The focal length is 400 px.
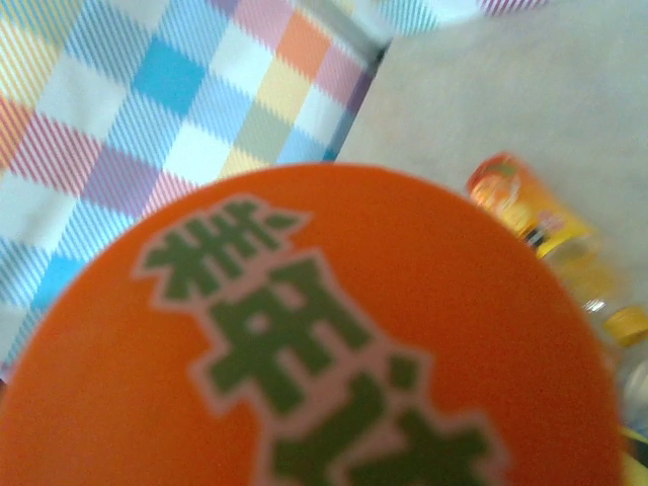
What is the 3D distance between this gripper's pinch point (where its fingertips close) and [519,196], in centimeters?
33.9

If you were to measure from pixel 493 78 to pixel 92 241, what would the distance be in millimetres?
607

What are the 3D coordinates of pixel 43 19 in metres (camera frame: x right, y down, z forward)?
(-0.348, -0.283, 0.497)

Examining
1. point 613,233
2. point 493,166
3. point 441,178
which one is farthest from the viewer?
point 441,178

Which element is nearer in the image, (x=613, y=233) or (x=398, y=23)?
(x=613, y=233)

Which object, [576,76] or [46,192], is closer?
[576,76]

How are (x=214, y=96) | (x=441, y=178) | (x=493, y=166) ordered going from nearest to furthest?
1. (x=493, y=166)
2. (x=441, y=178)
3. (x=214, y=96)

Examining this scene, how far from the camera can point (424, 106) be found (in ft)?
1.940

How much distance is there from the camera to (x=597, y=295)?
12.22 inches

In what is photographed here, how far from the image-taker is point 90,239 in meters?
0.586

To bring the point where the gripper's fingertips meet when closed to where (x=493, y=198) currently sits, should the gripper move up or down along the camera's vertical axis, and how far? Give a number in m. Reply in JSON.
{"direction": "up", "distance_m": 0.079}

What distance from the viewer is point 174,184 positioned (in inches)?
25.05

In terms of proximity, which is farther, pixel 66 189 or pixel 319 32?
pixel 319 32

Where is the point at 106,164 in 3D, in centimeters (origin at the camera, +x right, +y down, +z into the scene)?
(-30.9, -11.6, 57.5)

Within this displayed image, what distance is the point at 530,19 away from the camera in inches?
19.71

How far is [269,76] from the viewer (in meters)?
0.683

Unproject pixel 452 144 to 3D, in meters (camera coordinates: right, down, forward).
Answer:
(0.177, -0.133, 0.527)

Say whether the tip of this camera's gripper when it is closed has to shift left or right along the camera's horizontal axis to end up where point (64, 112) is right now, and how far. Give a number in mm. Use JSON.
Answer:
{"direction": "left", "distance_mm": 346}

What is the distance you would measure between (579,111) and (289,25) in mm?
484

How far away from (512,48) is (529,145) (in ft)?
0.506

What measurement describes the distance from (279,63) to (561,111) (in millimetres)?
454

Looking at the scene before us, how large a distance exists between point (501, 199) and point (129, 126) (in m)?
0.513

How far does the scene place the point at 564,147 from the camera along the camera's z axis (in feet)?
1.351

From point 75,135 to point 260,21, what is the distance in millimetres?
341

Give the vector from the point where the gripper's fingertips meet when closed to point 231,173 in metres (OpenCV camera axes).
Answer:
(-0.153, -0.157, 0.593)

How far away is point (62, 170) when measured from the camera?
0.546 metres

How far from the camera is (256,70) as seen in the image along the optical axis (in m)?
0.667
